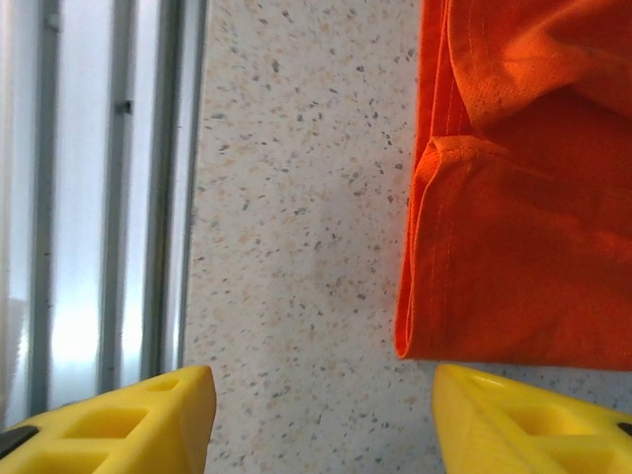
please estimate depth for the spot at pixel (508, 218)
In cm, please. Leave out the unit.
16.4
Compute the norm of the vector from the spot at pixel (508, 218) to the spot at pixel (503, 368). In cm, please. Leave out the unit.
7.7
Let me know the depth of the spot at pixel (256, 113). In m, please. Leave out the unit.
0.169
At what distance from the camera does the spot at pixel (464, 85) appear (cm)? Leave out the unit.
15.2
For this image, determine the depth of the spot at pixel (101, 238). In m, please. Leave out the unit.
0.167
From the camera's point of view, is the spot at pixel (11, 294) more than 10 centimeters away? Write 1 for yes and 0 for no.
1
